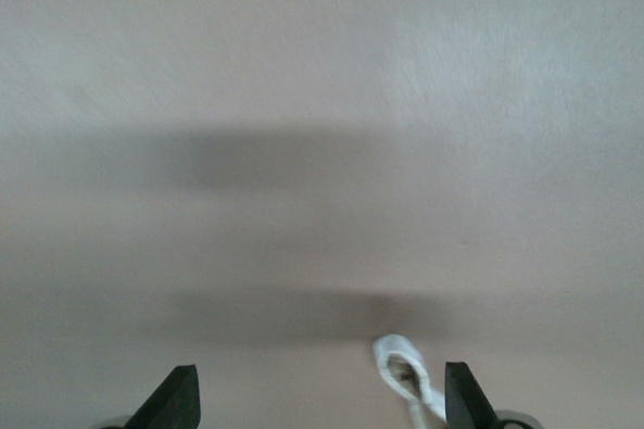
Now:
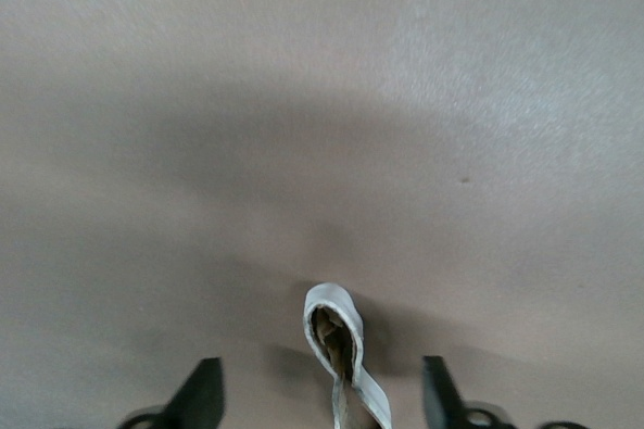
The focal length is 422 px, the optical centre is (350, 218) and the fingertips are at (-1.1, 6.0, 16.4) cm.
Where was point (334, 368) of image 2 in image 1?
[411, 393]
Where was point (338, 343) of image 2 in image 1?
[409, 375]
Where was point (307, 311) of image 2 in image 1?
[381, 358]
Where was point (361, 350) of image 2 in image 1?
[426, 376]
